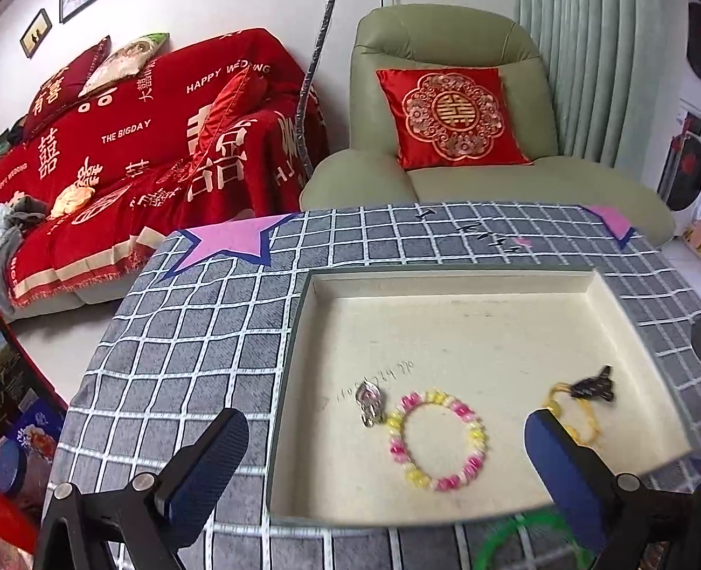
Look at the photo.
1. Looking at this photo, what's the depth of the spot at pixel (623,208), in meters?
Somewhere near 0.614m.
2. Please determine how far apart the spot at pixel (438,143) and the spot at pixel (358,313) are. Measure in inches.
About 29.8in, straight-line.
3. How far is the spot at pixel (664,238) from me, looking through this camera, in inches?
The depth is 22.4in.
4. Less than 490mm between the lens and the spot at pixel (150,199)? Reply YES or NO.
NO
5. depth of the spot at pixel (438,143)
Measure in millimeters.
The camera is 870mm from the spot at pixel (438,143).
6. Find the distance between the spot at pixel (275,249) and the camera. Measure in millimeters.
397mm, roughly.
